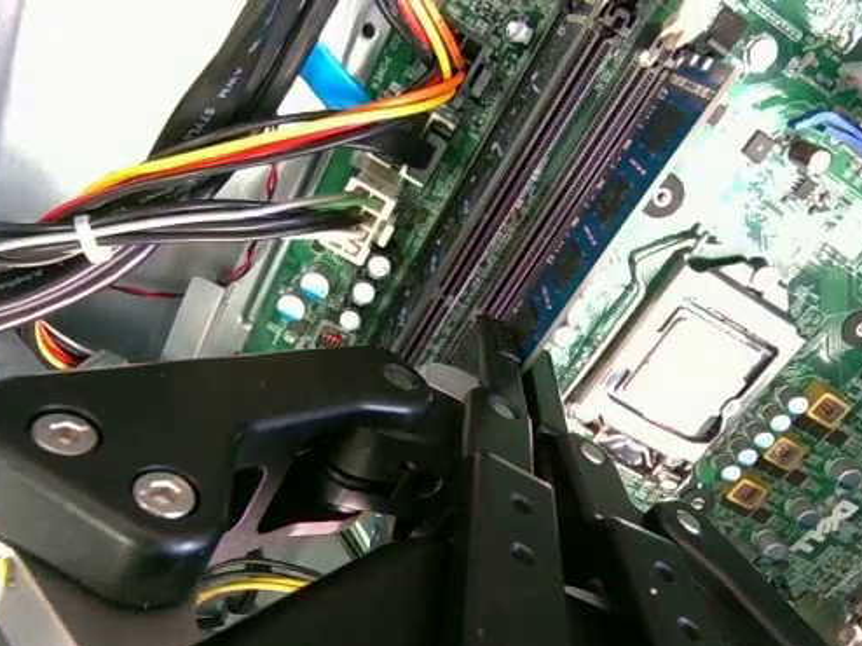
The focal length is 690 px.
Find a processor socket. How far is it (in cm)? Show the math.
Pixel: (695, 353)
Opposite edges: (630, 436), (749, 287)
Size in pixels = √((749 - 630)² + (436 - 287)²) = 191 px
Real size ≈ 5.5 cm
Distance from the camera = focal length × real size / size in pixels = 690 × 5.5 / 191 = 19.9 cm
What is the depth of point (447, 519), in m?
0.100
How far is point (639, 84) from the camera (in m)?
0.159
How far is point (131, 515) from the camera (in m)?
0.069
